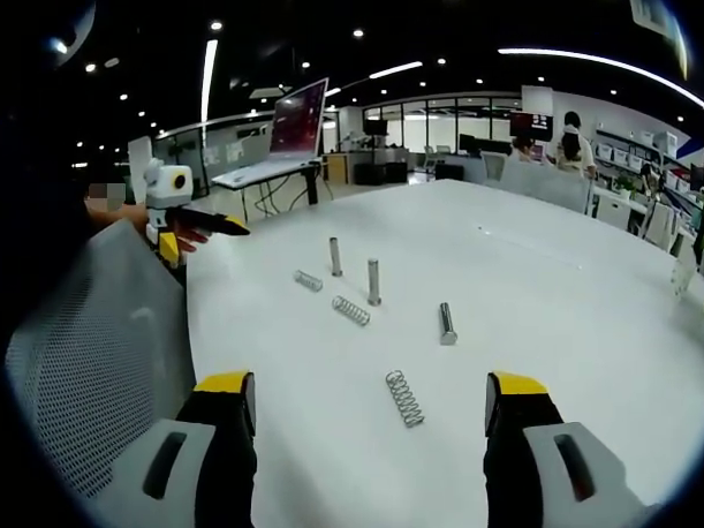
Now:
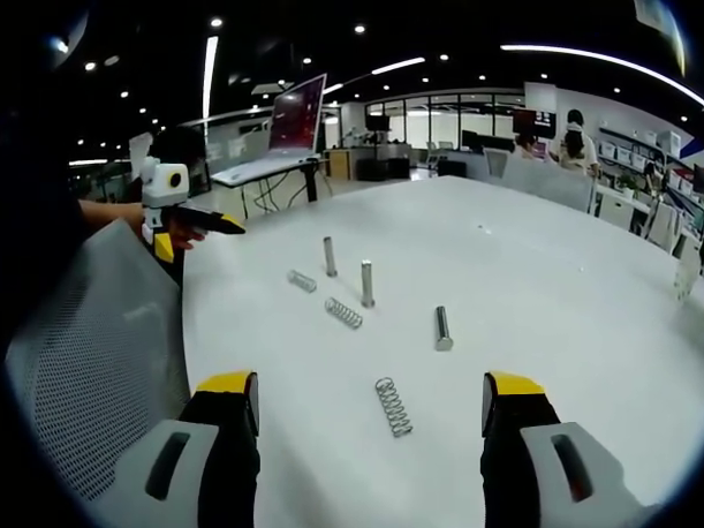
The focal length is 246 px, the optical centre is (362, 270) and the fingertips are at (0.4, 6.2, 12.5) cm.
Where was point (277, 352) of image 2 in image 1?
[282, 352]
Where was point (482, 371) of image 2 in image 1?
[485, 372]
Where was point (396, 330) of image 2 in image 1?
[403, 326]
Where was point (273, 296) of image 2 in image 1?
[279, 296]
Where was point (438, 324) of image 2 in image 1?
[442, 320]
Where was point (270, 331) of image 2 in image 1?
[277, 330]
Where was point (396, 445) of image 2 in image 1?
[404, 439]
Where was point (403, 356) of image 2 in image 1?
[410, 351]
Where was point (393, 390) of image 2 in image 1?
[403, 382]
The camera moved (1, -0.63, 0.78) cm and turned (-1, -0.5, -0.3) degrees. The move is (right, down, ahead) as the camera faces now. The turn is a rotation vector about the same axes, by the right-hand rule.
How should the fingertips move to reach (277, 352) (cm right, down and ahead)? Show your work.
In image 1: (282, 352)
Lens distortion: too large to triangulate
Depth ≈ 23.5 cm
Right of the camera ≈ -8.9 cm
Down from the camera ≈ 8.5 cm
Offset = (right, down, depth) - fingertips = (-8.9, 8.5, 23.5) - (0.4, 6.2, 12.5) = (-9.3, 2.3, 11.0) cm
Would closing now pinch that exact spot? no
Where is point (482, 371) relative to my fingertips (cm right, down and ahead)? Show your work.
In image 1: (485, 372)
Lens distortion: too large to triangulate
Depth ≈ 19.5 cm
Right of the camera ≈ 11.1 cm
Down from the camera ≈ 9.4 cm
Offset = (right, down, depth) - fingertips = (11.1, 9.4, 19.5) - (0.4, 6.2, 12.5) = (10.7, 3.2, 7.0) cm
Would closing now pinch that exact spot? no
